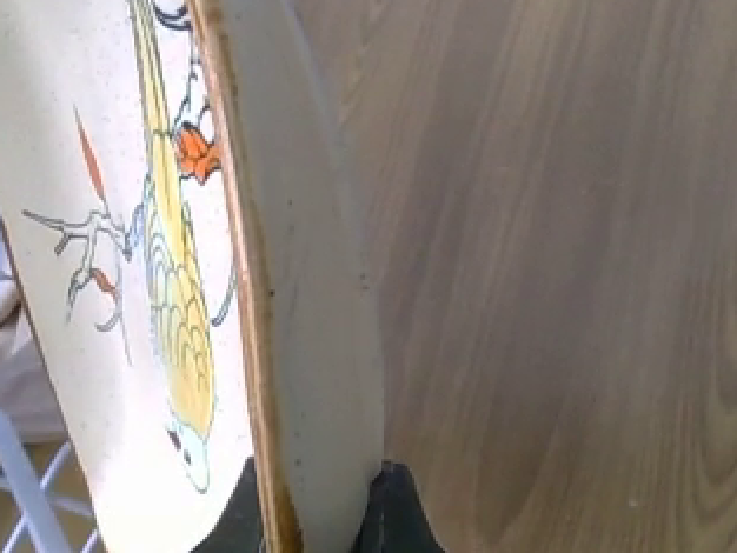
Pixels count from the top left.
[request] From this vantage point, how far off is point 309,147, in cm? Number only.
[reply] 10.7
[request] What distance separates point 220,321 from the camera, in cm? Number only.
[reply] 16.0
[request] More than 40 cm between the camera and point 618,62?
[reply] No.
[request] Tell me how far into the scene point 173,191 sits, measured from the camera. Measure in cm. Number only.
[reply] 16.7
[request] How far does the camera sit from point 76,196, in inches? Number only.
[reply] 8.9
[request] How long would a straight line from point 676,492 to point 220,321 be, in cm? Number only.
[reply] 14.6
